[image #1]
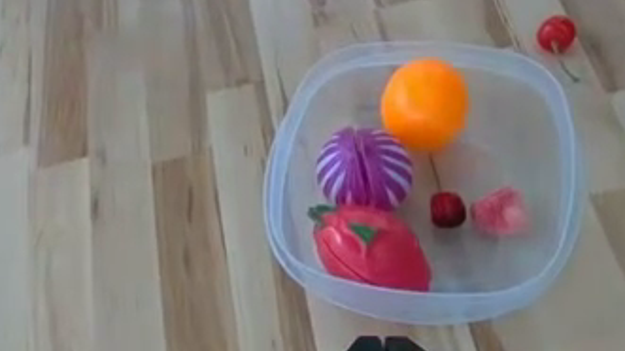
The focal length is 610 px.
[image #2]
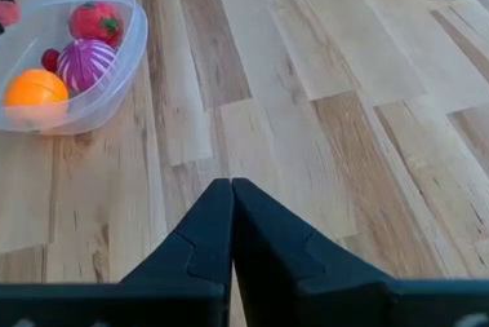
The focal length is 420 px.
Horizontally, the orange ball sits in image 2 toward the left.
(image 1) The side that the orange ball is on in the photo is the right.
